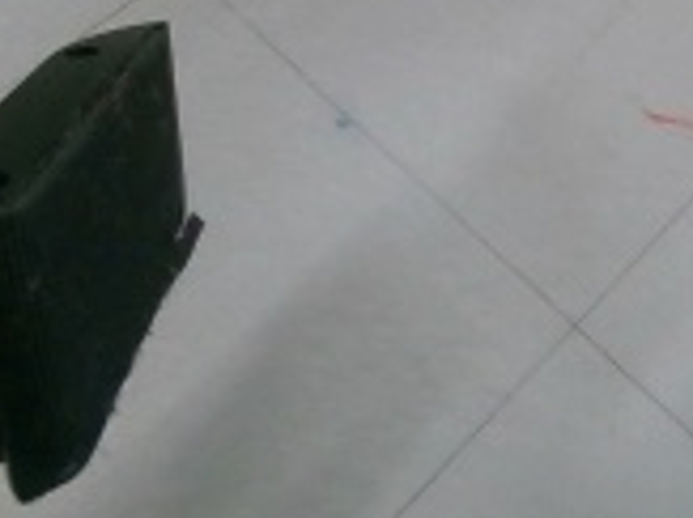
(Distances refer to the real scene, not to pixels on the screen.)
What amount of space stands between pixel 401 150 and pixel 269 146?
22 millimetres

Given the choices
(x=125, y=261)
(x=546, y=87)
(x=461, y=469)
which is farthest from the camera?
(x=546, y=87)

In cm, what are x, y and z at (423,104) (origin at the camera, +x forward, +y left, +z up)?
(15.5, -1.3, 2.6)

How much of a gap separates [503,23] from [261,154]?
0.164 ft

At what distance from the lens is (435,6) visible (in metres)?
0.16

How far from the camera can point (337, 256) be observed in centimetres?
14.5

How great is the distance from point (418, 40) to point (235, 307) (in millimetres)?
57

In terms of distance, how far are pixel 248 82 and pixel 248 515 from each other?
69mm

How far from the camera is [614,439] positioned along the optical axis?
13.5 cm

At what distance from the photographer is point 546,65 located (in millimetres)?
158

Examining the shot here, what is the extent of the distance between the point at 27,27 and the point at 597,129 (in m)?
0.10

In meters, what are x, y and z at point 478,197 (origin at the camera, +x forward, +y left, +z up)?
(0.149, -0.022, 0.010)

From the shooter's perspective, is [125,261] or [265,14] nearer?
[125,261]

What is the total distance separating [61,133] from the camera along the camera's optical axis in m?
0.09

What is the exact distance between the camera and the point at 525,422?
0.446ft

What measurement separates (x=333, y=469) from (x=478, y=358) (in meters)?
0.03

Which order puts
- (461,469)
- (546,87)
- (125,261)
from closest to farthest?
(125,261), (461,469), (546,87)

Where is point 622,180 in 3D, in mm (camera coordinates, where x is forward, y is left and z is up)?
(151, -46, 13)

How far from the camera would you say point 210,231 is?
0.480ft

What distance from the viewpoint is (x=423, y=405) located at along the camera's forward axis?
0.14m

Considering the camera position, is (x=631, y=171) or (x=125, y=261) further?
(x=631, y=171)

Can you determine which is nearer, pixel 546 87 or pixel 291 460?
pixel 291 460

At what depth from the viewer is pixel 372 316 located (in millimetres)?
142
